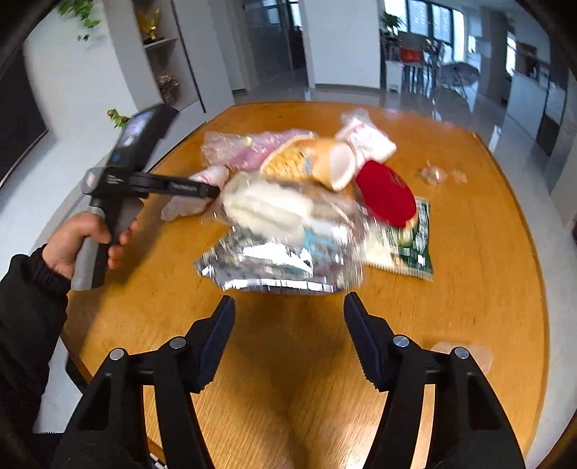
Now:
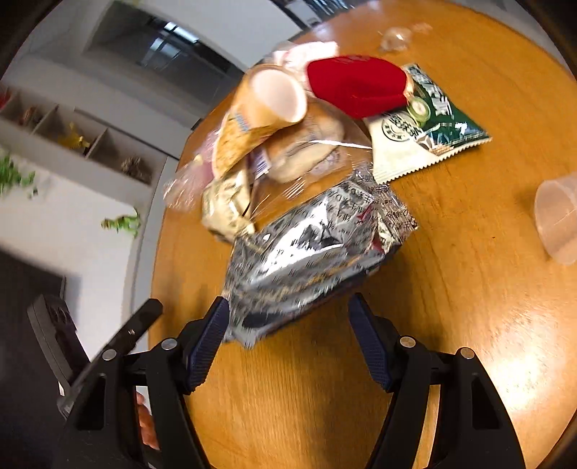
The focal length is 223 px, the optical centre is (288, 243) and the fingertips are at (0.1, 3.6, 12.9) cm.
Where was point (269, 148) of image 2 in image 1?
[305, 188]
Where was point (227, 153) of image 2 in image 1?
[280, 171]
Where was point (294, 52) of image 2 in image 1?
[365, 129]
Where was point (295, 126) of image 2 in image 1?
[329, 190]
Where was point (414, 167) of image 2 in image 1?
[378, 265]
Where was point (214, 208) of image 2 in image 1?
[238, 192]
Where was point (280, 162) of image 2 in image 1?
[306, 201]
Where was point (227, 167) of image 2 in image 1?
[272, 178]
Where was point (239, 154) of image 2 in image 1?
[287, 179]
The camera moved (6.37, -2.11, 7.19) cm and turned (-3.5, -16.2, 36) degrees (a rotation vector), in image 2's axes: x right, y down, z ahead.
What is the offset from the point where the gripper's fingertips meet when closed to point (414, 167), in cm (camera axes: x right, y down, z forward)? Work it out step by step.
Same point in image 1: (378, 265)
Lens distortion: too large to triangulate
Estimated depth ≈ 11.2 cm
Right of the camera ≈ 7.6 cm
Down from the camera ≈ -4.5 cm
Offset = (right, down, depth) − fingertips = (7.6, -4.5, 11.2) − (0.1, 3.6, 12.9) = (7.5, -8.1, -1.7) cm
If I closed now, would that point be between the fingertips? no
